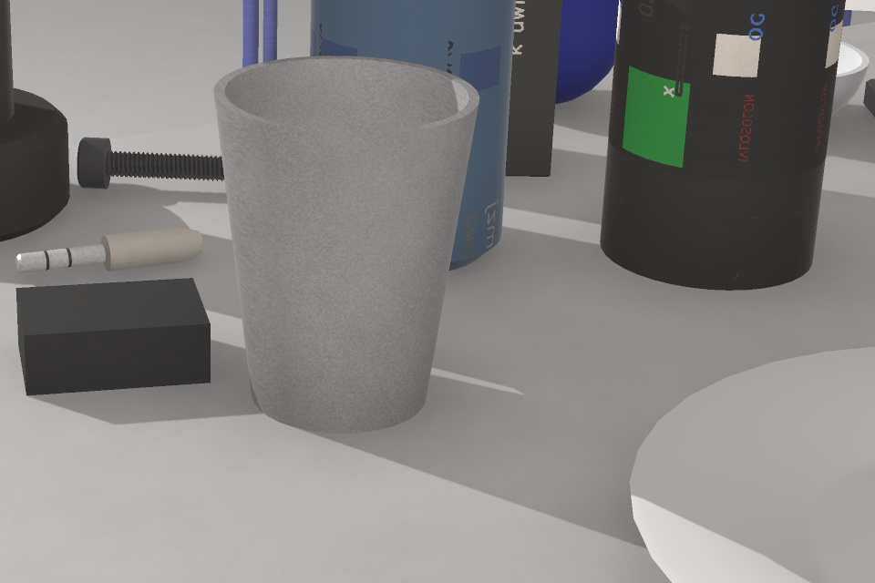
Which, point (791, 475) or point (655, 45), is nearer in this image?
point (791, 475)

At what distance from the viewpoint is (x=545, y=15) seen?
74.8 cm

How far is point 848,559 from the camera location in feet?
1.638

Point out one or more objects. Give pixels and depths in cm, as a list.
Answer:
- bolt [121, 165]: 73.4 cm
- cup [343, 230]: 52.9 cm

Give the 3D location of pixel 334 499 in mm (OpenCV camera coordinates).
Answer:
(-28, 55, 525)

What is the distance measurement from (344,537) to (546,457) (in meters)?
0.073

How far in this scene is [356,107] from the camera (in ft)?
1.916

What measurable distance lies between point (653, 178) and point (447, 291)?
0.080m

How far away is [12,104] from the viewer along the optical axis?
0.702 m

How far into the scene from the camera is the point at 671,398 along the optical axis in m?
0.592

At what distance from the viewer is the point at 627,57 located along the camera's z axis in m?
0.666

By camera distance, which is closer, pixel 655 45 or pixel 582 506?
pixel 582 506

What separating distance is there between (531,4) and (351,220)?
0.243 meters

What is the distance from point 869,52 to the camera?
967mm

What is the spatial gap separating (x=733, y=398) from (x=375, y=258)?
11.2 centimetres

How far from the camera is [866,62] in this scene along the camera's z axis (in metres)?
0.837

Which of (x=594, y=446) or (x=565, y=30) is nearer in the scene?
(x=594, y=446)

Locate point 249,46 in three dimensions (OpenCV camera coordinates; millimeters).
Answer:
(-238, -310, 2489)
